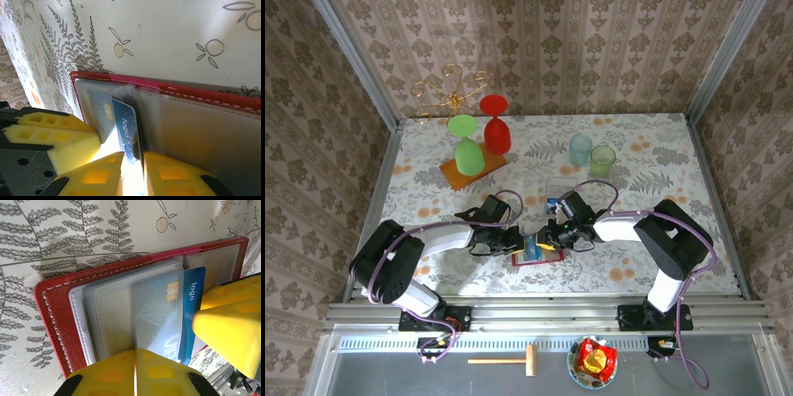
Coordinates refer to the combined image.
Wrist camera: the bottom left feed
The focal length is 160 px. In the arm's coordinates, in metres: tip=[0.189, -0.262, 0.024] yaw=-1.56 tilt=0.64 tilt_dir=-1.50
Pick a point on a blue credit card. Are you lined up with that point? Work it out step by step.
Blue credit card: at (194, 296)
Spot straight below the gripper: (123, 345)
Error right in the picture ≈ 0.046 m
Error up in the picture ≈ 0.028 m
Picture right, in the arm's axes = (cos(yaw), sin(yaw)) = (cos(-1.56), sin(-1.56)) = (0.011, -1.000)
Picture up, in the arm's axes = (-sin(yaw), cos(yaw)) = (1.000, 0.011)
Move = error right * picture right + error up * picture up = 0.046 * (0.011, -1.000) + 0.028 * (1.000, 0.011) = (0.029, -0.046) m
Target = tip + move = (0.189, -0.262) + (0.029, -0.046) = (0.218, -0.308) m
Distance to move = sqrt(0.029^2 + (-0.046)^2) = 0.054 m
Lined up (within 0.02 m)? 0.054 >= 0.02, so no
